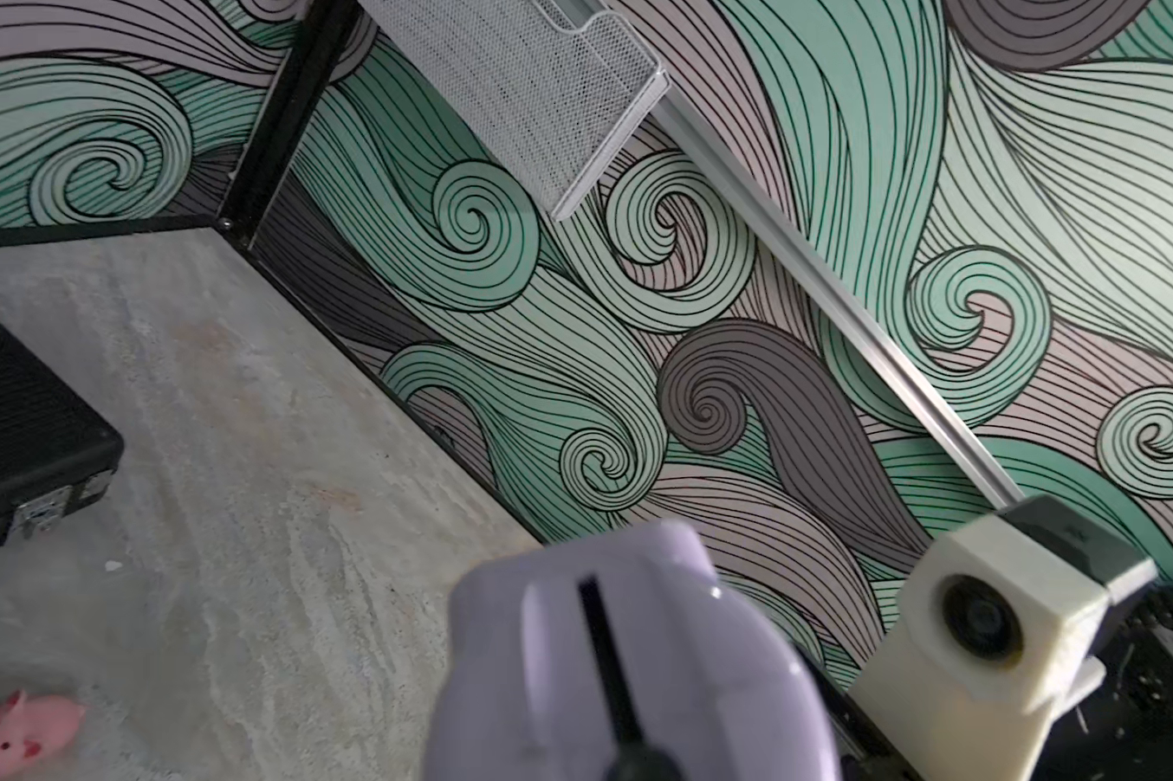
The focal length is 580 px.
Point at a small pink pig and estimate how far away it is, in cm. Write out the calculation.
Position in the image: (29, 728)
Endpoints: (2, 704), (32, 762)
Size in the image = √((32 − 2)² + (762 − 704)²) = 65 px
Actual size ≈ 3.0 cm
Depth = focal length × actual size ÷ size in the image = 580 × 3.0 ÷ 65 = 26.8 cm
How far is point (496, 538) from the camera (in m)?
0.64
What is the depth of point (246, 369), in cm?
54.3
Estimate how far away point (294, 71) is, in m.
0.59
